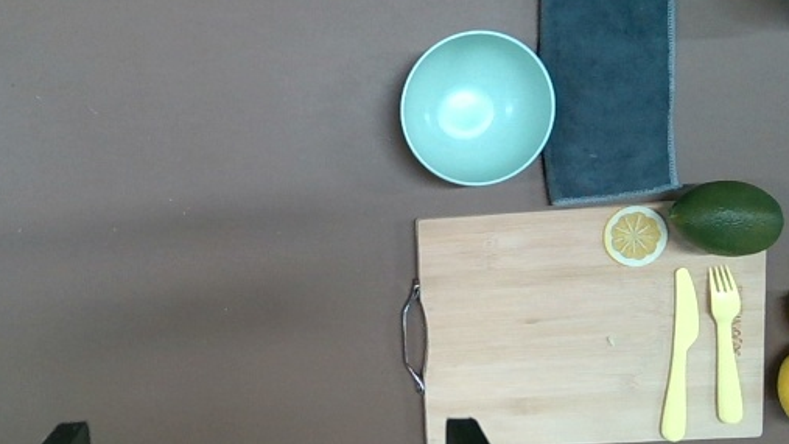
The width across the cutting board near (557, 334) works out to 32.5 cm.
The green bowl near (476, 109) is at a depth of 56.2 cm.
From the cutting board near (557, 334) to the grey cloth near (609, 67) it is 25.7 cm.
